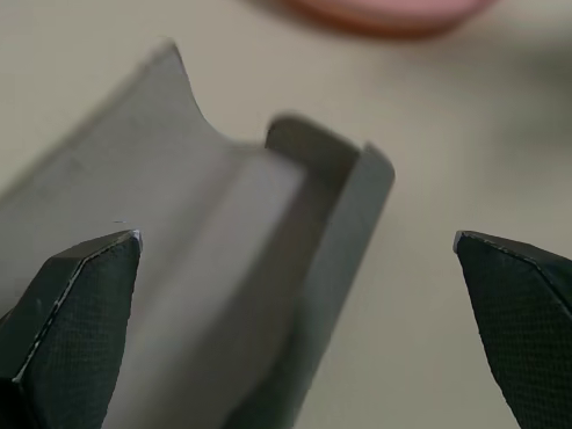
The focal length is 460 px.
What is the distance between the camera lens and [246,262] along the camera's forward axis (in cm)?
17.4

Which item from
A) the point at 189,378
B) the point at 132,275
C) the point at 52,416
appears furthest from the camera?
the point at 189,378

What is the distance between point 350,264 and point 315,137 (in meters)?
0.060

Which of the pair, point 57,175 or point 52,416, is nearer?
point 52,416

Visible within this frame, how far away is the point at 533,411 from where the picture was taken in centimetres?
7.8

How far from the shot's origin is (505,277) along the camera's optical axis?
87 millimetres

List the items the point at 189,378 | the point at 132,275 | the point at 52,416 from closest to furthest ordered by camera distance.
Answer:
1. the point at 52,416
2. the point at 132,275
3. the point at 189,378

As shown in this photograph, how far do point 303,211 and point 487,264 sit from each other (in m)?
0.104

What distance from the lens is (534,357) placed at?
77 millimetres

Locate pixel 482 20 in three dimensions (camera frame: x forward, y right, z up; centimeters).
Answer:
(31.4, 13.4, 13.3)

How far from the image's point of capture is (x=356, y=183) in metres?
0.168

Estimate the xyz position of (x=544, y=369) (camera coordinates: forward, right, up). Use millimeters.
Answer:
(75, 41, -25)

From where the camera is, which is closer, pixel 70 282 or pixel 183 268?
pixel 70 282

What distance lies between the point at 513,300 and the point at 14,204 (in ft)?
0.434

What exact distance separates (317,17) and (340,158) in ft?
0.466

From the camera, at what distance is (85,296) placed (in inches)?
2.83

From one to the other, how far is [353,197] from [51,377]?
0.120 m

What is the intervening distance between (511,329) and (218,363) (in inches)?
3.61

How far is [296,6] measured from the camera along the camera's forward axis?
0.289m

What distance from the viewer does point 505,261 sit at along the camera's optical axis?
87 millimetres

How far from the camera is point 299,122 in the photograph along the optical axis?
0.188 metres

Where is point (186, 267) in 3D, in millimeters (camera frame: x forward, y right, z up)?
(168, -37, -19)

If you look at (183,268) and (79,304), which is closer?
(79,304)
